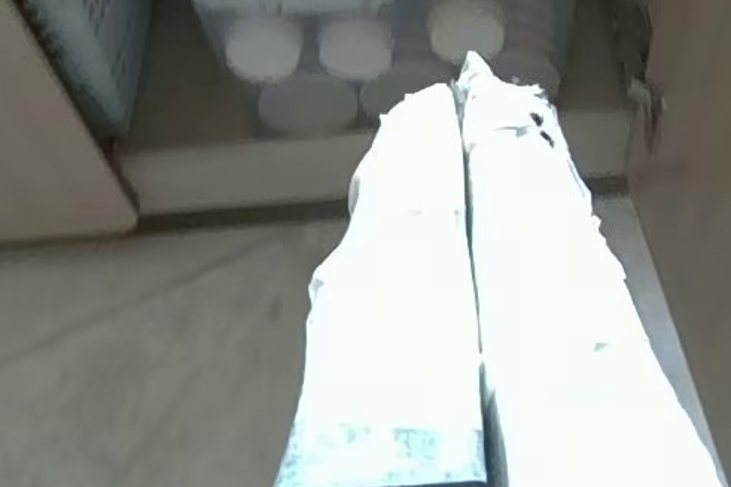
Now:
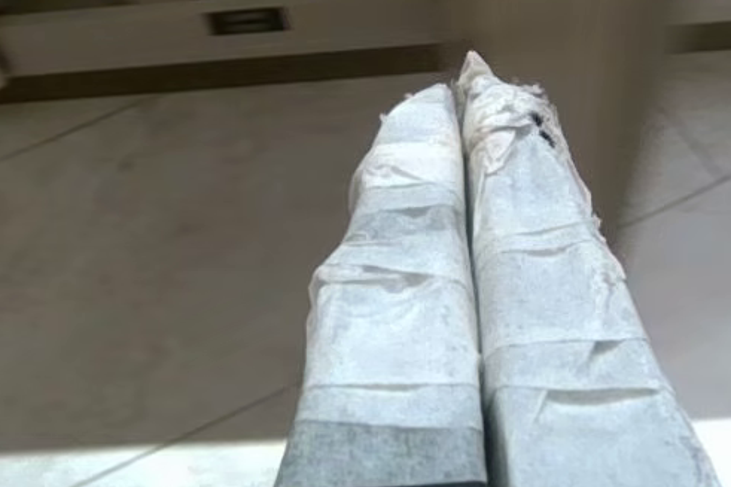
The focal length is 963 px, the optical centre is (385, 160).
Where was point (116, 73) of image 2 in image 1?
[254, 203]
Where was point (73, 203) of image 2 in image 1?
[217, 357]
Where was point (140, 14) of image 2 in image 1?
[294, 148]
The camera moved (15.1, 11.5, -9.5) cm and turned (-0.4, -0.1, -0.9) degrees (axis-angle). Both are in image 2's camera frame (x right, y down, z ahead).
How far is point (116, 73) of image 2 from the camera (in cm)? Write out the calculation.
Same point in image 1: (254, 203)
Lens distortion: small
Without the rotation = (254, 203) rotated by (0.4, 0.1, 0.9) degrees = (255, 194)
Disparity in x = 255 − 116 = 139 px
Pixels from centre = 255 − 385 = -130 px
Depth = (focal length × move right − pixels from centre × move ahead) / disparity = (963 × 15.1 − (-130) × (-9.5)) / 139 = (14541.3 − 1235) / 139 = 13306.3 / 139 = 95.7 cm
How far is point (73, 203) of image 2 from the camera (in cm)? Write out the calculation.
Same point in image 1: (217, 357)
Lens distortion: small
Without the rotation = (217, 357) rotated by (0.4, 0.1, 0.9) degrees = (216, 347)
Disparity in y = 347 − 203 = 144 px
Pixels from centre = 347 − 160 = 187 px
Depth = (focal length × move down − pixels from centre × move ahead) / disparity = (963 × 11.5 − 187 × (-9.5)) / 144 = (11074.5 − (-1776.5)) / 144 = 12851 / 144 = 89.2 cm
